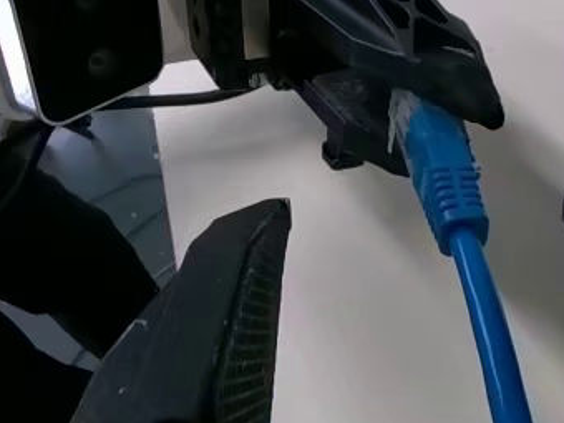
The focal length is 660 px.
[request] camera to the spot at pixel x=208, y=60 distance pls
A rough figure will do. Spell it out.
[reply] eight inches
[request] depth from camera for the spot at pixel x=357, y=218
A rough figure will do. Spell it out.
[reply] ten inches
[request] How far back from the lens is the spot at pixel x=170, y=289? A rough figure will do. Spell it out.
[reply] three inches
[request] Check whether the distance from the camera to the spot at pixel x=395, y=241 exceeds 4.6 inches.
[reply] yes
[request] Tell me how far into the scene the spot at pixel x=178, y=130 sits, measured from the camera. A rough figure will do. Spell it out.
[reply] fifteen inches
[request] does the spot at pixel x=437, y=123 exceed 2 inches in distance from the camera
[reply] yes
